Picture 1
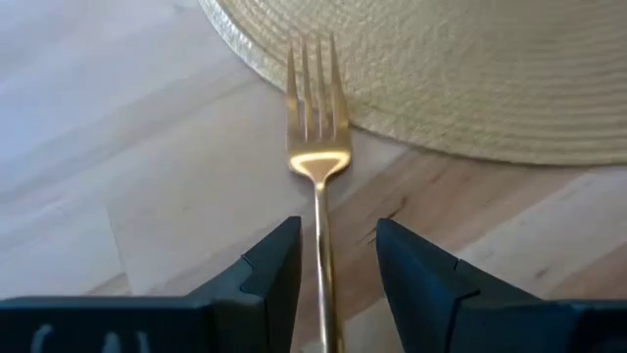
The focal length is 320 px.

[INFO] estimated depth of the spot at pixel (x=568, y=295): 11.5 centimetres
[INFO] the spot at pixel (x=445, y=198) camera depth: 13.2 centimetres
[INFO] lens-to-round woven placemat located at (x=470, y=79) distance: 14.9 centimetres
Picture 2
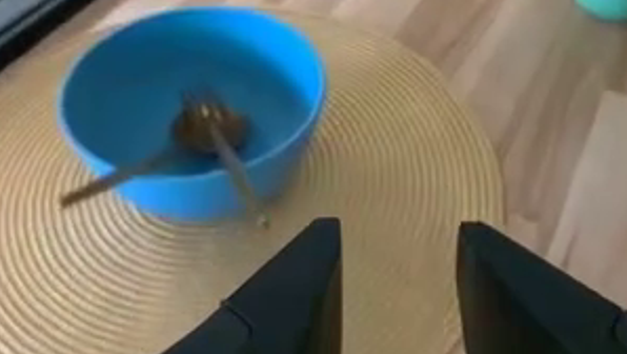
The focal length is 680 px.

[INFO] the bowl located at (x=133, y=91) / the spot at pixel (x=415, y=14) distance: 25.6 centimetres
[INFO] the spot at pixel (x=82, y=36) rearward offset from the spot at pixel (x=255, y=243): 14.2 centimetres
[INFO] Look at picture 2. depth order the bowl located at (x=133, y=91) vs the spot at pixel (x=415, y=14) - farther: The spot at pixel (x=415, y=14)
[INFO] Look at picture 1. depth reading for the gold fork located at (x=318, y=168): 13.6 centimetres
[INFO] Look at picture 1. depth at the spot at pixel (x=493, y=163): 13.6 centimetres
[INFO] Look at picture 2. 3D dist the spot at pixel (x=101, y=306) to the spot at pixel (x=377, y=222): 16.8 centimetres
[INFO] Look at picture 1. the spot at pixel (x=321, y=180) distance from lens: 13.4 centimetres
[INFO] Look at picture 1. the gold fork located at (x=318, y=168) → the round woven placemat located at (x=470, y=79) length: 8.4 centimetres
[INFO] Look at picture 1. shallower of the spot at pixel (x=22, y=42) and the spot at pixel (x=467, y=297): The spot at pixel (x=467, y=297)
